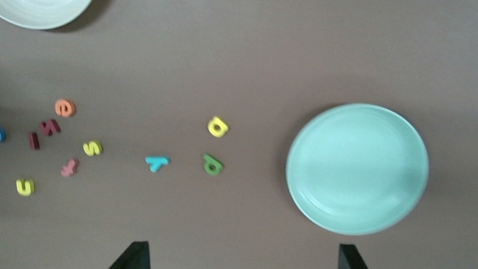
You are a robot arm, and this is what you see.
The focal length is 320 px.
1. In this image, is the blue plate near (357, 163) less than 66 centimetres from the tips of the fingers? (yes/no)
Yes
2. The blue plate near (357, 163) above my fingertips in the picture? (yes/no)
Yes
